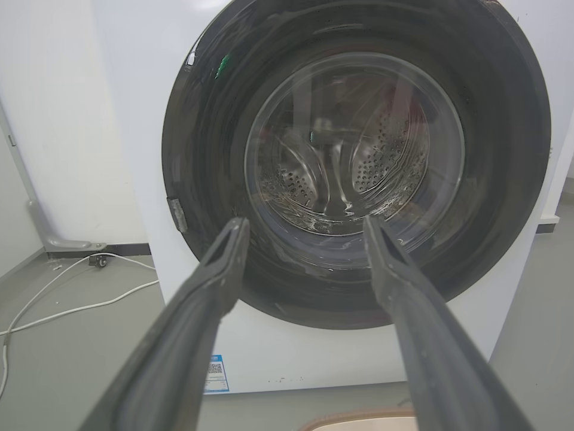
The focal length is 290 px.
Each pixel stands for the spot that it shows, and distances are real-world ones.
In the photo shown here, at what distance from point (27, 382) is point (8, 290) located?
47.7cm

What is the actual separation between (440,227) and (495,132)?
0.499 ft

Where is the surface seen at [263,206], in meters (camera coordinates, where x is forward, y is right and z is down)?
(0.448, -0.035, -0.013)

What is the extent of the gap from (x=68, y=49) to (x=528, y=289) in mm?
1547

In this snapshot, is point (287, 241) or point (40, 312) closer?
point (287, 241)

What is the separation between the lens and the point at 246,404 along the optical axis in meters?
0.615

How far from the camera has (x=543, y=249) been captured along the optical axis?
100.2 cm

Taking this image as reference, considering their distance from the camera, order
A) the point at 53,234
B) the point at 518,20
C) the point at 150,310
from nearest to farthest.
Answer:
the point at 518,20
the point at 150,310
the point at 53,234

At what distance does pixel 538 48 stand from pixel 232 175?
1.389ft

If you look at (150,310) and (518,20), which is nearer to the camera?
(518,20)

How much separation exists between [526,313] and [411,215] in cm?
61.5

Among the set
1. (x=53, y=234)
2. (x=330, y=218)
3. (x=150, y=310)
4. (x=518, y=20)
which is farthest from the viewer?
(x=53, y=234)

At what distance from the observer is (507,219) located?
381mm

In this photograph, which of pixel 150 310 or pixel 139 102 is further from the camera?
pixel 150 310

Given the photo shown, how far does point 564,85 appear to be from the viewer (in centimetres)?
33.9

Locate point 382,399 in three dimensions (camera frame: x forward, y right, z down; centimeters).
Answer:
(59.4, 19.7, 38.0)

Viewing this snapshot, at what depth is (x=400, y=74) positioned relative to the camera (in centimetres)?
35.4

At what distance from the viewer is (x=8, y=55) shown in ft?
2.822

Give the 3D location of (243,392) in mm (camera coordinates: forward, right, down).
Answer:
(608, -89, 360)

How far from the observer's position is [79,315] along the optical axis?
2.974 feet

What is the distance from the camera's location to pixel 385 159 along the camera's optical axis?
44.7 cm

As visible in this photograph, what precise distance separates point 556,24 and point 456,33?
0.496 ft

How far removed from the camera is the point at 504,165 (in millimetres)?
355
